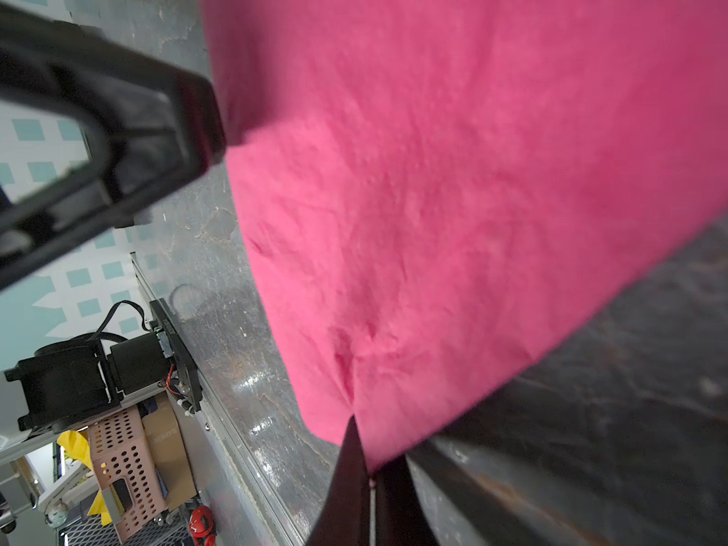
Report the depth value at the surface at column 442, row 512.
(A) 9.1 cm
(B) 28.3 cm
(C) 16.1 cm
A
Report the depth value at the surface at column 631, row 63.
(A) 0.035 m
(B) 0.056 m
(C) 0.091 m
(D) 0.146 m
A
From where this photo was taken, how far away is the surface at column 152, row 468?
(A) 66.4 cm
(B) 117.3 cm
A
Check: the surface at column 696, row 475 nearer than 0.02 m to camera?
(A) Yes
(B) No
B
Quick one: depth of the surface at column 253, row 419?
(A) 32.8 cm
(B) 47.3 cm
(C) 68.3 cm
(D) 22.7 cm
D
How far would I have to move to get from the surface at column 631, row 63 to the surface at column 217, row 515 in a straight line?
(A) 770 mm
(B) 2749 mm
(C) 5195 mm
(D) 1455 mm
A
